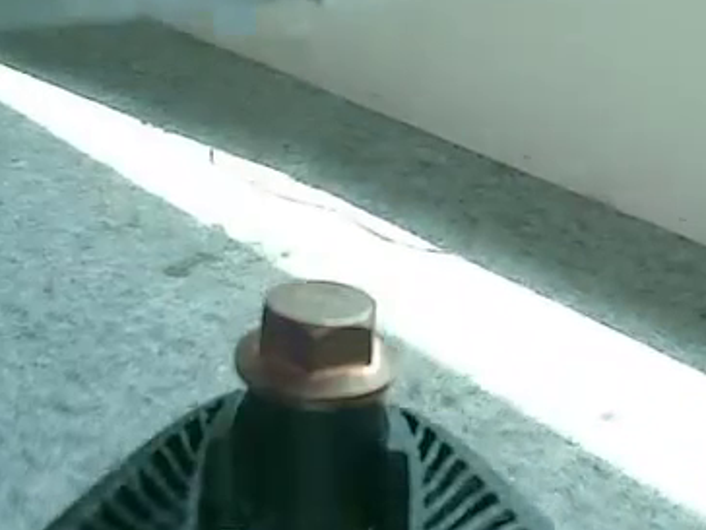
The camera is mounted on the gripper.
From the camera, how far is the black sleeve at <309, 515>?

4.3 in

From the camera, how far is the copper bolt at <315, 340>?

4.1 in

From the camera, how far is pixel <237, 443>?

4.4 in

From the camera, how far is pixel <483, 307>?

15.4 in

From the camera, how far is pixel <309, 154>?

19.8 in

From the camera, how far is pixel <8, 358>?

12.7 in

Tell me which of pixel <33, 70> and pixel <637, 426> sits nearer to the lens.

Pixel <637, 426>

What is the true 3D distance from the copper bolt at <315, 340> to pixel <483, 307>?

11.7 in

